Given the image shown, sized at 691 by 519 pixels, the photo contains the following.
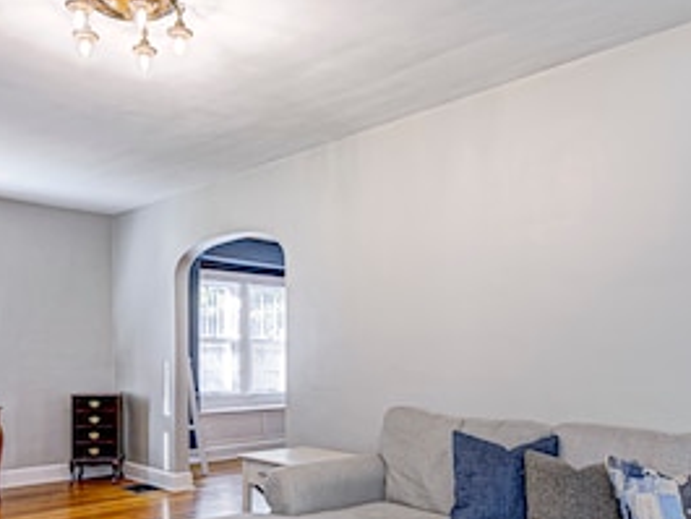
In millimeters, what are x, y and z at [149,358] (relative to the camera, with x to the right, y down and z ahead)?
(-1817, 950, 6332)

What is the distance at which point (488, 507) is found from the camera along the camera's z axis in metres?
2.70

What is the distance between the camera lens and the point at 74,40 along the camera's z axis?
3.14 m

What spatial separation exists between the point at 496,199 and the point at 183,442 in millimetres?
3787

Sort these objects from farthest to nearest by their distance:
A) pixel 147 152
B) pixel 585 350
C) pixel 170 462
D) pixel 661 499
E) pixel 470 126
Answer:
pixel 170 462, pixel 147 152, pixel 470 126, pixel 585 350, pixel 661 499

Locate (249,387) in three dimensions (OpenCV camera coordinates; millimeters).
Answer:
(-1155, 1560, 8098)

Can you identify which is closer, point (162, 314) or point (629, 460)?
point (629, 460)

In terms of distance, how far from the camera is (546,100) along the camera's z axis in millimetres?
3506

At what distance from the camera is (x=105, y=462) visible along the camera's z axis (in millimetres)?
6159

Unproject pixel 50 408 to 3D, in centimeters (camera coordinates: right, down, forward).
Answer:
(-276, 142, 631)

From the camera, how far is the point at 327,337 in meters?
4.51

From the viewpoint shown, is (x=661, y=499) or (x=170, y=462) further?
(x=170, y=462)

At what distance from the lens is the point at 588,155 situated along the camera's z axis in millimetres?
3311

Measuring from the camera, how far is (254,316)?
8254 mm

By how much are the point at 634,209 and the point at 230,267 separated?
5.51 metres

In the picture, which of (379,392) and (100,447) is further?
(100,447)

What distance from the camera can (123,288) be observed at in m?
6.72

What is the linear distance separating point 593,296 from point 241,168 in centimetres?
293

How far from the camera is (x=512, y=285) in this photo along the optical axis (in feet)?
11.6

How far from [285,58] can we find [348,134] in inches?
44.1

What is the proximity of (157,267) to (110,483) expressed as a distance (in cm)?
203

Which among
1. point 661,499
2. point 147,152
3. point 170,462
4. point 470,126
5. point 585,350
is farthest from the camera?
point 170,462

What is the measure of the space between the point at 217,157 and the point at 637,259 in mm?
2974
